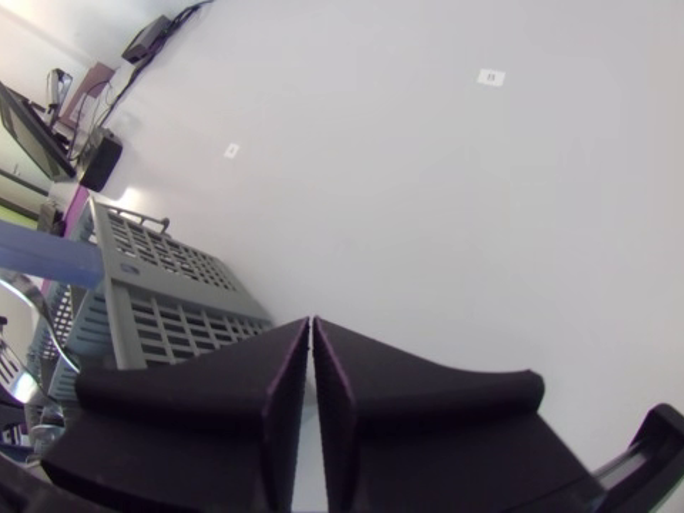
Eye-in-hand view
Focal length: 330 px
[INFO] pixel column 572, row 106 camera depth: 148 mm
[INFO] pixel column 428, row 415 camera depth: 42 mm
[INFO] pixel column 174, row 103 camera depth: 408 mm
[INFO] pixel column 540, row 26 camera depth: 167 mm
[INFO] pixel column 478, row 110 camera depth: 179 mm
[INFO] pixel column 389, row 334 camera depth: 169 mm
